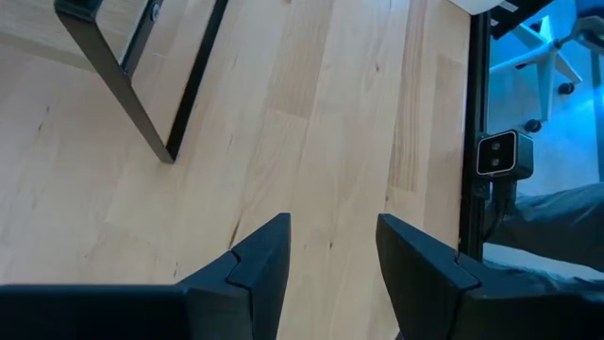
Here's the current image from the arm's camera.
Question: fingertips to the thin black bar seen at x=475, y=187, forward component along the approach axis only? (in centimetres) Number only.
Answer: 21.6

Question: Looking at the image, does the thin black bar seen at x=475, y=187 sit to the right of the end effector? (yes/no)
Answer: Yes

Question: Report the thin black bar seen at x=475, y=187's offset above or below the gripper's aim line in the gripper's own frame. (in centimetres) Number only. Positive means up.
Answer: -7.5

